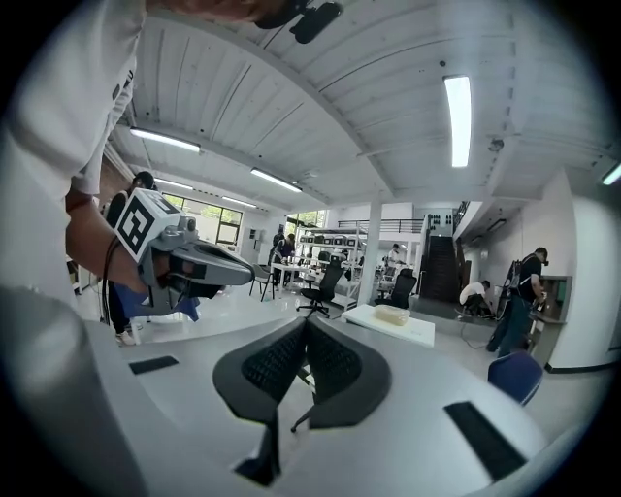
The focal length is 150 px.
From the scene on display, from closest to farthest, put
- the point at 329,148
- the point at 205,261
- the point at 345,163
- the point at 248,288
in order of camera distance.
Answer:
the point at 205,261 → the point at 329,148 → the point at 345,163 → the point at 248,288

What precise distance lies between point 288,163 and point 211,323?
316.7 centimetres

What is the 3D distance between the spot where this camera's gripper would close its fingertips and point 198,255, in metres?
0.144

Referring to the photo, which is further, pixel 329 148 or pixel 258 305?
pixel 258 305

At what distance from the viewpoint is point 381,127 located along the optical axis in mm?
1486

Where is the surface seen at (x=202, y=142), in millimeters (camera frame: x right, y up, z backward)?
(-1900, 1838, -1923)

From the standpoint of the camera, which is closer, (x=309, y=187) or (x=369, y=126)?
(x=369, y=126)

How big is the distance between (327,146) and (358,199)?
189.0 cm

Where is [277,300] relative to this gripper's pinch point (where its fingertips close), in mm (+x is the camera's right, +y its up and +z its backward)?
(-745, -1177, -3084)

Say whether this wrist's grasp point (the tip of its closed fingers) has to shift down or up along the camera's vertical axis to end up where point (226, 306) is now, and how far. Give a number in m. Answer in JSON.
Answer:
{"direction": "down", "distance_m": 1.068}

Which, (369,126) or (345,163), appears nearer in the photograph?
(369,126)

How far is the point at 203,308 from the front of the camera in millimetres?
2118

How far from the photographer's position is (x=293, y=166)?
286.6 cm

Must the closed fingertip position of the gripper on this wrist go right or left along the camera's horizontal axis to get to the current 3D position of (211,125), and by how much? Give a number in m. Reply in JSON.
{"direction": "left", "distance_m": 1.550}

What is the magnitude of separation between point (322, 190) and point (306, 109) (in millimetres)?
2499

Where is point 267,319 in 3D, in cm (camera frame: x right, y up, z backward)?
(-72.1, -124.0, -228.2)

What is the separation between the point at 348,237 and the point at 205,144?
3465 mm

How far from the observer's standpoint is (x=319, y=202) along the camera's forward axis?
4231mm

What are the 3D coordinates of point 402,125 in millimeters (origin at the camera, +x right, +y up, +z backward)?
(1146, 1504, -1346)

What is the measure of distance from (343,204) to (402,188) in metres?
1.599

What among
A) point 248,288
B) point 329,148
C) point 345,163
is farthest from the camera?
point 248,288

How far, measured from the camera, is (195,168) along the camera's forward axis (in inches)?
118.09

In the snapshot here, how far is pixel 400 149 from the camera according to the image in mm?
1789

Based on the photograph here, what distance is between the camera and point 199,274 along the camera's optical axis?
151mm

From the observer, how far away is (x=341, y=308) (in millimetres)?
3233

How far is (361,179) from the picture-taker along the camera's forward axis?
9.604 feet

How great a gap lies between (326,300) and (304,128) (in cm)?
292.5
